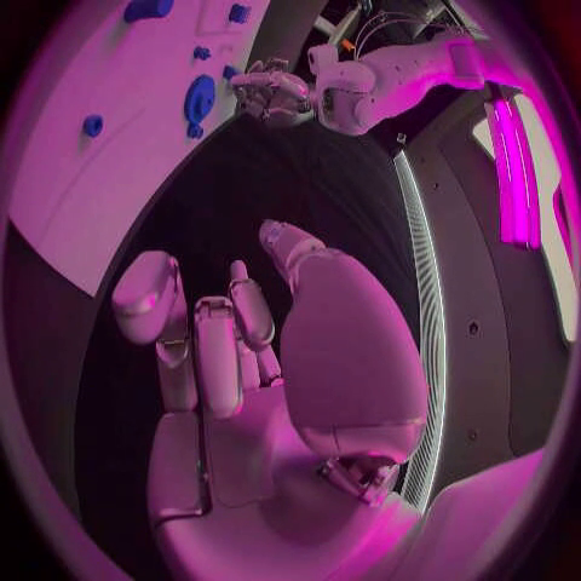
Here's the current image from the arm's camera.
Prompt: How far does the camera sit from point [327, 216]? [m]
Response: about 0.893 m

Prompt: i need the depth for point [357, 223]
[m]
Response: about 1.021 m

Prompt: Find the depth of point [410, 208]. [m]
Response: about 1.576 m

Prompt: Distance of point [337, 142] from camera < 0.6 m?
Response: no

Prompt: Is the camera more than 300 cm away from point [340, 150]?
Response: no

